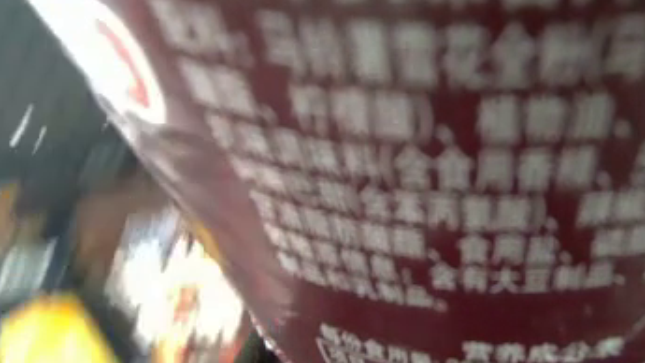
please estimate depth for the spot at (32, 53)
Give it in metres. 0.523 meters
Which is the far one, the spot at (4, 81) or the spot at (8, 304)? The spot at (4, 81)
What's the distance from my viewpoint to the spot at (172, 236)? Give it in metres. 0.377 meters
What distance separates the spot at (32, 53) from the spot at (8, 304)? Give it in metres. 0.203 meters
Looking at this photo, what's the depth of the spot at (27, 332)? Give it in metres. 0.428 meters
Is the spot at (189, 298) less than 0.62 meters away from where the picture was taken? Return a boolean. True
The spot at (4, 81) to the spot at (27, 332), how far? Give it in metres. 0.210 meters
